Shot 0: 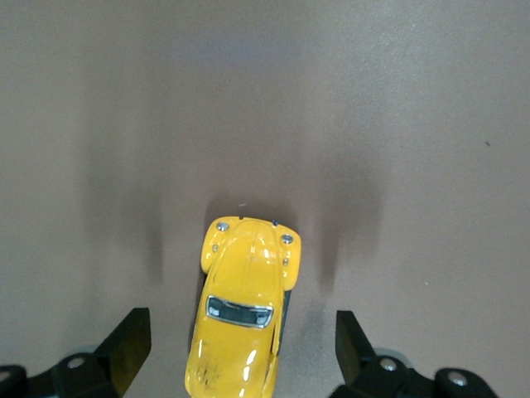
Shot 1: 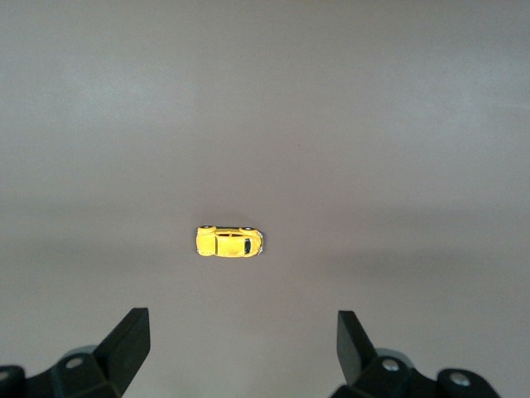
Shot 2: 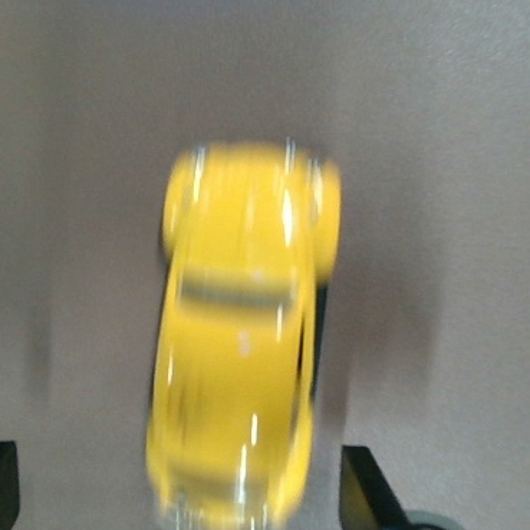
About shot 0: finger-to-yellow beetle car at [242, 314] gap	22 mm
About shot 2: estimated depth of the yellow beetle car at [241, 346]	129 mm
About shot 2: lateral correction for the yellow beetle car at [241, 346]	right
